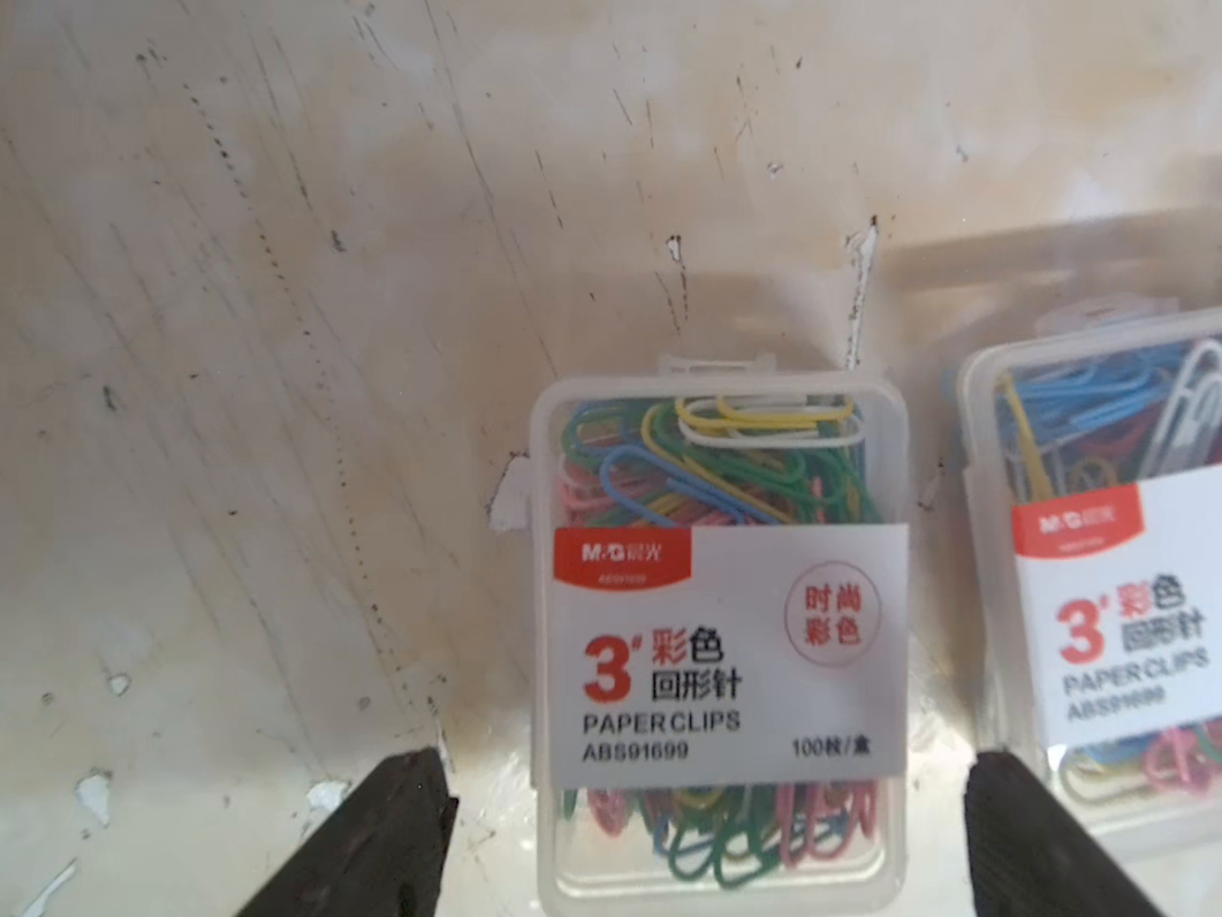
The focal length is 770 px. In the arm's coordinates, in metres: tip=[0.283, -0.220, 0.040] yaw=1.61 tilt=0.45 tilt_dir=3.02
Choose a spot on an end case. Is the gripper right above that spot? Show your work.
End case: pixel (739, 629)
Where the gripper would land: (683, 784)
Offset right in the picture ≈ 0.008 m
Offset up in the picture ≈ 0.020 m
Picture right, in the arm's axes = (cos(yaw), sin(yaw)) = (cos(1.61), sin(1.61)) = (-0.039, 0.999)
Picture up, in the arm's axes = (-sin(yaw), cos(yaw)) = (-0.999, -0.039)
Move = offset right · picture right + offset up · picture up = 0.008 · (-0.039, 0.999) + 0.020 · (-0.999, -0.039) = (-0.020, 0.007) m
New position = tip + move = (0.283, -0.220) + (-0.020, 0.007) = (0.263, -0.213) m
Length of the move = √((-0.020)² + 0.007²) = 0.021 m
Lined up (within 0.02 m)? 0.021 ≥ 0.02, so no
